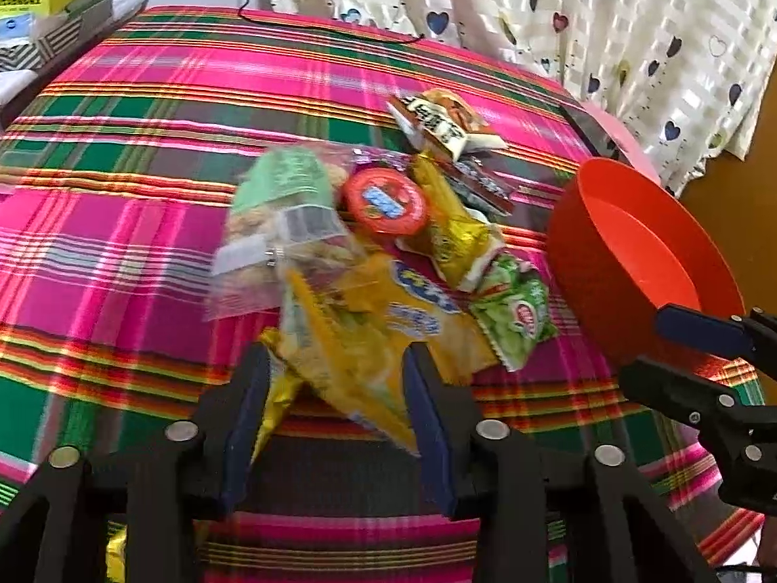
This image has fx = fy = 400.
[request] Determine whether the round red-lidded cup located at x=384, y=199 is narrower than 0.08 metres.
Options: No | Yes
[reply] Yes
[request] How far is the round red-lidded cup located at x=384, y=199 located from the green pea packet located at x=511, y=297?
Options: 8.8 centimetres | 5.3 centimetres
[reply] 8.8 centimetres
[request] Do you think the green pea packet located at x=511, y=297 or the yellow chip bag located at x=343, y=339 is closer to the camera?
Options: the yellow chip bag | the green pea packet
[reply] the yellow chip bag
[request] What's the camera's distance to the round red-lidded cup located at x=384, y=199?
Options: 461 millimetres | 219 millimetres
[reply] 219 millimetres
